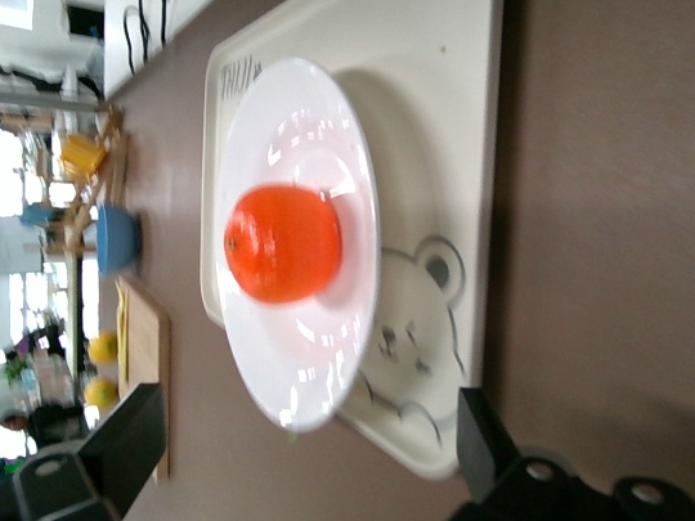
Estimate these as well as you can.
How far does the orange near (x=283, y=243) sit to either side of the jaws?
Left: 0.024m.
does the plate near (x=308, y=383) fall within 0.08m of gripper tips
Write 1 for yes and 0 for no.
0
How far must I push the gripper forward so the fingertips line up with the orange near (x=283, y=243)?
0.120m.
by how far is the orange near (x=283, y=243) above or below the gripper axis in the wrist cam image
Up: 0.031m.
